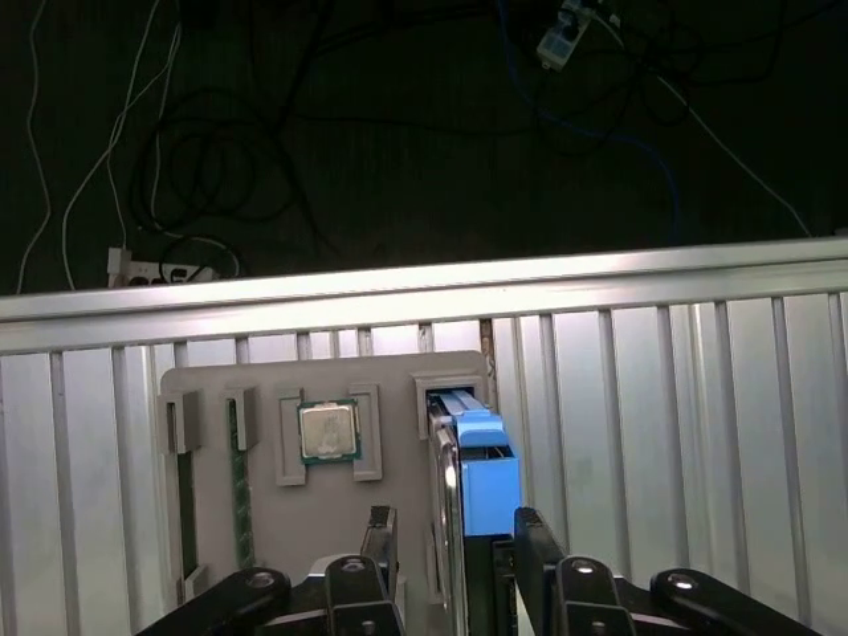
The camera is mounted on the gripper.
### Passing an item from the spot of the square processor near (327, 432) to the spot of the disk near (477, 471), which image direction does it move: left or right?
right

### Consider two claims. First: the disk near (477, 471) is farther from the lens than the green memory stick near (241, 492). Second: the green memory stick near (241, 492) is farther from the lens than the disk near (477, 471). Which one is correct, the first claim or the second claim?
the second claim

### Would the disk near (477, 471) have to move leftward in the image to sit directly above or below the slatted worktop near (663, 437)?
no

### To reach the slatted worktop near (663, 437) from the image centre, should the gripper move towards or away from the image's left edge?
away from

